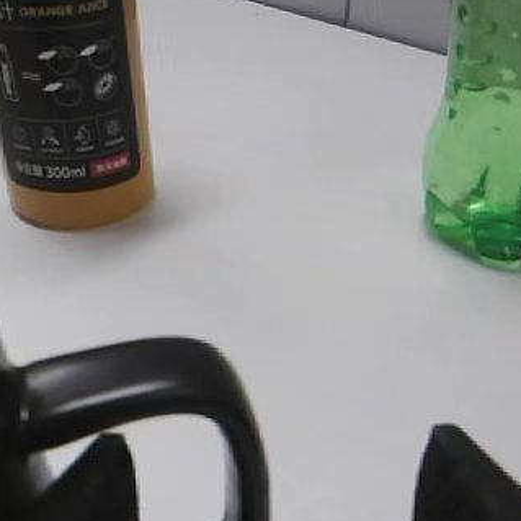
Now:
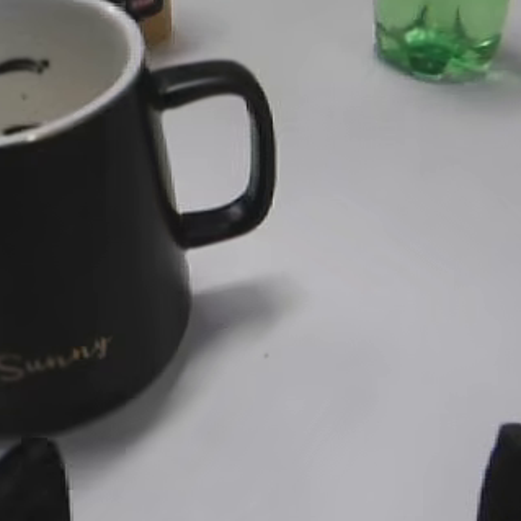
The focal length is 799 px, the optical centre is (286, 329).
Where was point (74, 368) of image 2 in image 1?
out of view
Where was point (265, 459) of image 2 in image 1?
out of view
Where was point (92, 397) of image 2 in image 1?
out of view
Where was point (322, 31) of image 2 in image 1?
[351, 196]
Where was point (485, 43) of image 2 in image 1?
out of view
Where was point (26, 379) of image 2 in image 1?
out of view
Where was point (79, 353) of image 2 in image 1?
out of view
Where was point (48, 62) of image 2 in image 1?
out of view
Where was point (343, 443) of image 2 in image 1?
out of view
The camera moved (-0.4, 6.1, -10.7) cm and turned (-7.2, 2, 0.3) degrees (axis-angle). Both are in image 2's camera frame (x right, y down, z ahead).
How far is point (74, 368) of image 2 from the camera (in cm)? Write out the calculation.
In image 1: out of view, so can't triangulate
Depth ≈ 21.5 cm
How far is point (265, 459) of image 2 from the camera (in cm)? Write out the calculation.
In image 1: out of view, so can't triangulate
Depth ≈ 21.5 cm
